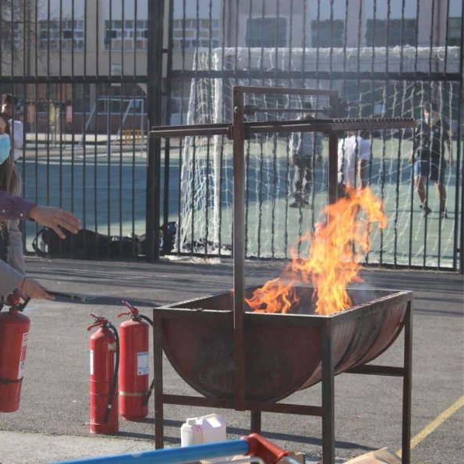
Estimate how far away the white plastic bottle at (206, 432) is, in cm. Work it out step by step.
Opposite edges: (180, 432), (226, 426)
Physical span ≈ 20.9 cm
Span in the image = √((226 - 180)² + (432 - 426)²) = 46 px
Focal length ≈ 1750 px
Depth = focal length × physical span / span in the image = 1750 × 20.9 / 46 = 795.1 cm
